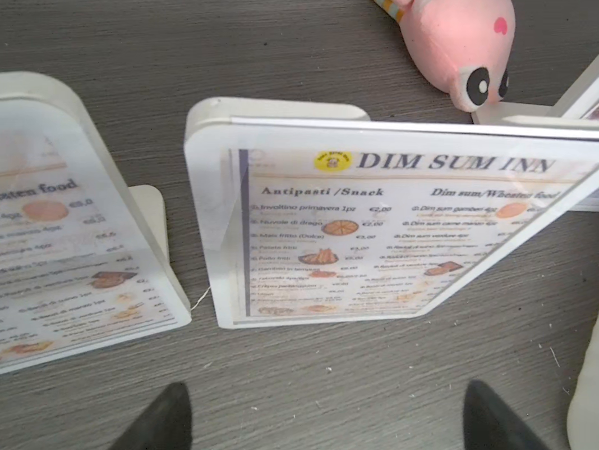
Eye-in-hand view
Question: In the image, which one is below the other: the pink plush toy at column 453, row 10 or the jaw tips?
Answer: In the image, the jaw tips are below the pink plush toy at column 453, row 10.

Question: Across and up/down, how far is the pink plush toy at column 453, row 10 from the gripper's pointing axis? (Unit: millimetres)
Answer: Shift 113 millimetres to the right and 71 millimetres up.

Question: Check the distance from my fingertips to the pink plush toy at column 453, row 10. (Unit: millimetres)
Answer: My estimate: 314 millimetres.

